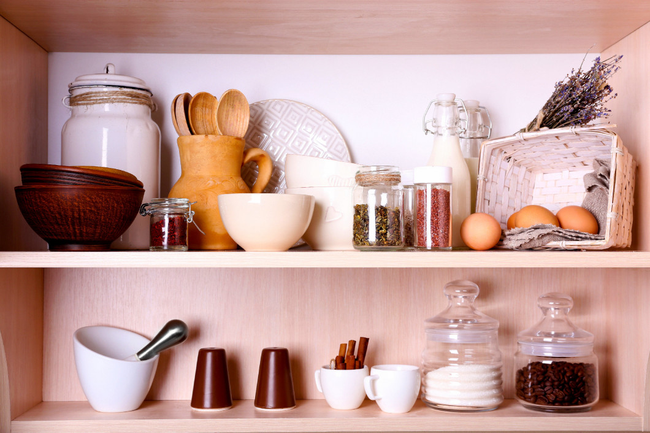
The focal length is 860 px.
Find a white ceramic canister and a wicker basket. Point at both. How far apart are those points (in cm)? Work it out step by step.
White ceramic canister: pixel (114, 136), depth ≈ 108.5 cm
Wicker basket: pixel (557, 179), depth ≈ 114.4 cm
Difference in the image plane ≈ 58.0 cm
Depth difference = 114.4 − 108.5 = 5.9 cm
Total distance = √(difference in the image plane² + depth difference²) = √(58.0² + 5.9²) = 58.3 cm
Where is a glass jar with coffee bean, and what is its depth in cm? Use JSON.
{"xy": [555, 361], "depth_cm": 107.8}
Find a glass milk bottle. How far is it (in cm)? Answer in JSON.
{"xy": [451, 157], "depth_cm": 109.1}
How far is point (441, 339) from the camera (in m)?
1.118
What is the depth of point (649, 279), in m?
1.057
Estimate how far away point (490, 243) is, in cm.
103.1
